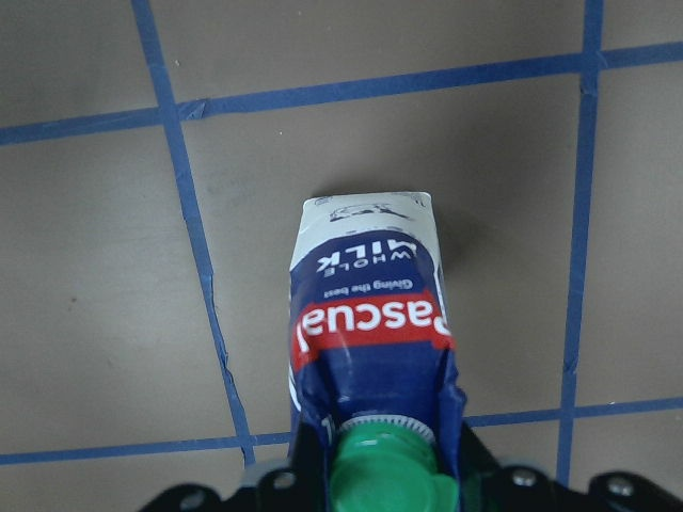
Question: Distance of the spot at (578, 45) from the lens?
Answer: Seen from the camera, the spot at (578, 45) lies at a depth of 267 millimetres.

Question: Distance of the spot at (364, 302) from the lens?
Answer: Seen from the camera, the spot at (364, 302) lies at a depth of 146 millimetres.

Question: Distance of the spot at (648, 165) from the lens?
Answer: Seen from the camera, the spot at (648, 165) lies at a depth of 291 millimetres.

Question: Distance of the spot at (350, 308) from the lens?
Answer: Seen from the camera, the spot at (350, 308) lies at a depth of 145 millimetres.

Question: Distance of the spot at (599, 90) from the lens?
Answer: Seen from the camera, the spot at (599, 90) lies at a depth of 276 millimetres.

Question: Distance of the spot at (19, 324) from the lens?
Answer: Seen from the camera, the spot at (19, 324) lies at a depth of 338 millimetres.

